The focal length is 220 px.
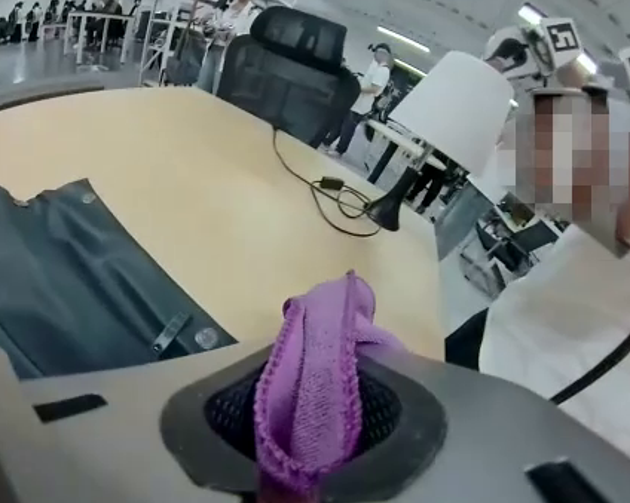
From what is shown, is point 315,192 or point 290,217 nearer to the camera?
point 290,217

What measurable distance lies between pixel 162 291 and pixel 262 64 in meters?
0.815

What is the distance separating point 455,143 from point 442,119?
0.045 meters

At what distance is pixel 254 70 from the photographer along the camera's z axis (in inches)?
24.78

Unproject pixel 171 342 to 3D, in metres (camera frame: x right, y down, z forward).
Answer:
(-0.115, 0.075, 0.159)

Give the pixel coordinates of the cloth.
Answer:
(311, 399)

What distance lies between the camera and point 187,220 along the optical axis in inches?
10.60

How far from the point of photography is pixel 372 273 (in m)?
0.354

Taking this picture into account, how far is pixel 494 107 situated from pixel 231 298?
474 millimetres

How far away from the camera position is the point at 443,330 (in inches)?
13.11

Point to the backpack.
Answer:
(33, 272)

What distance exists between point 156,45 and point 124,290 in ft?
11.539

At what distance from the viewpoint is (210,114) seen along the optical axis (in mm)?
539

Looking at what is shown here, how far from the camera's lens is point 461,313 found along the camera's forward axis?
5.790 ft

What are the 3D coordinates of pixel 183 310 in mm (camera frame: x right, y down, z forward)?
(-117, 55, 183)

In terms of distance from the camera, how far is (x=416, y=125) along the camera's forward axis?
12.59 inches

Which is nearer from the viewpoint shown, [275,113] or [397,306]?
[397,306]

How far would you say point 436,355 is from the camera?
290mm

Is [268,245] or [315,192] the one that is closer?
[268,245]
